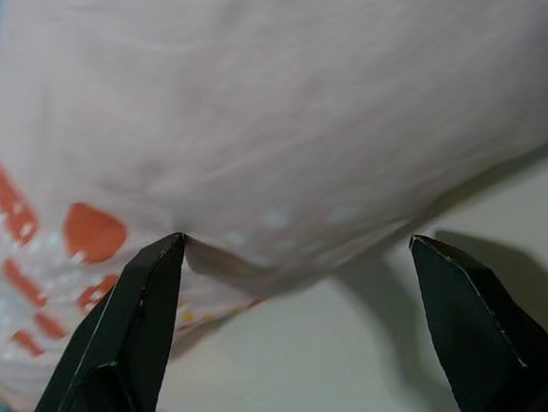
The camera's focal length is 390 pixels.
The estimated depth of pixel <460, 57> from the camera is 6 centimeters.
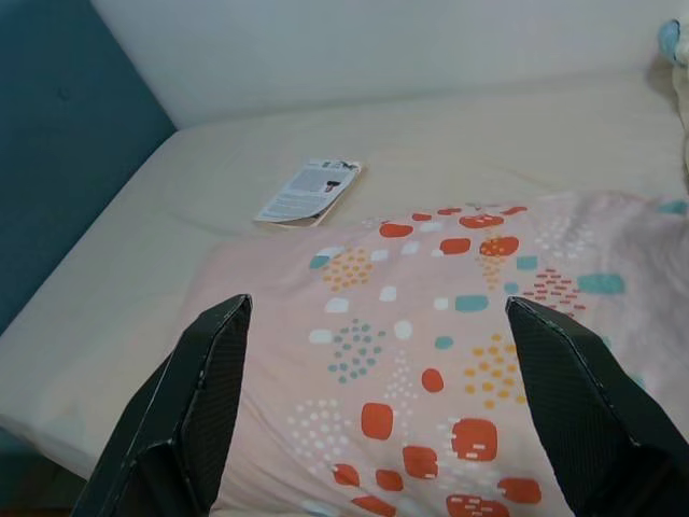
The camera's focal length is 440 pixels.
The estimated depth of pixel <351, 268> from the camera is 48 centimeters.
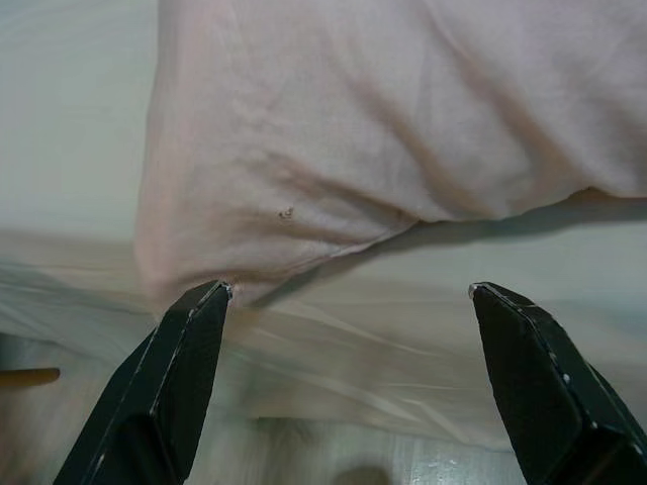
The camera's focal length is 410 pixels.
The estimated depth of pixel <599, 417> from the camera is 7 centimeters.
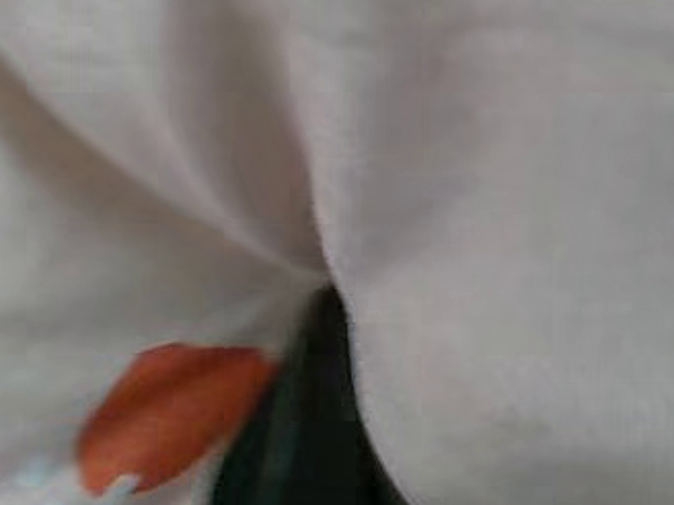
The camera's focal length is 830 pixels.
The estimated depth of pixel <485, 321> from the camera is 6 centimeters.
